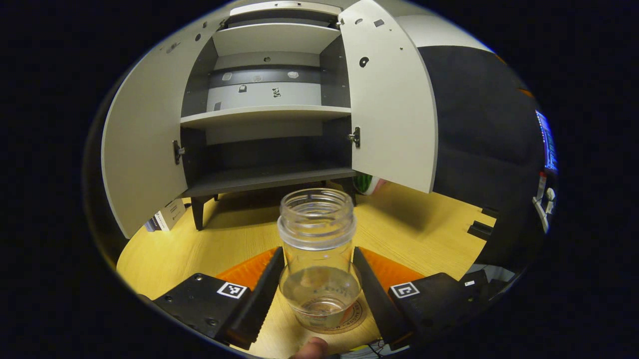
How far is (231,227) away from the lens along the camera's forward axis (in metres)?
0.365

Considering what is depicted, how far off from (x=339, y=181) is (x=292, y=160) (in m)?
0.244

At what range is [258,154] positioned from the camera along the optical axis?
576 mm

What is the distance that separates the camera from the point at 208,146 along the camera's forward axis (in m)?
0.491

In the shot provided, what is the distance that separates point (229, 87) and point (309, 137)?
431 mm

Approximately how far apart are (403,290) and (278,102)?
69.4 centimetres

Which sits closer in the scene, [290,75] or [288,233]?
[288,233]

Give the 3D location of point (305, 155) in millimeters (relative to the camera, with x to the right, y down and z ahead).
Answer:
(-55, -120, 644)

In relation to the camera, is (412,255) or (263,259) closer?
(263,259)

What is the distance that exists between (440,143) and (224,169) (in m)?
1.144

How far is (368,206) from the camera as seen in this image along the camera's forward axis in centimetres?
49.2

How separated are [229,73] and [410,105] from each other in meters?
0.681

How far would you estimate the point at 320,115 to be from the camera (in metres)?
0.442

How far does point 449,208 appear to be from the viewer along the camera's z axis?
410mm

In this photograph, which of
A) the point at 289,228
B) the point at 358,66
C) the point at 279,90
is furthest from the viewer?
the point at 279,90

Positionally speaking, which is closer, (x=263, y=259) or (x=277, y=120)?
(x=263, y=259)

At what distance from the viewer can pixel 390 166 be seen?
305 mm

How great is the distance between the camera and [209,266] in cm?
21.5

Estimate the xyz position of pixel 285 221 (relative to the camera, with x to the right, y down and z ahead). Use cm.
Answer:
(-2.0, 2.7, 9.3)

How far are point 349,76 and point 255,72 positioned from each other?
0.406 m

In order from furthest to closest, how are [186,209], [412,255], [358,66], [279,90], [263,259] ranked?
1. [279,90]
2. [186,209]
3. [358,66]
4. [412,255]
5. [263,259]

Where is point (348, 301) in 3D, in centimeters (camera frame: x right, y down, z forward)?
(2.2, 10.0, 8.4)

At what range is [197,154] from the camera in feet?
1.275
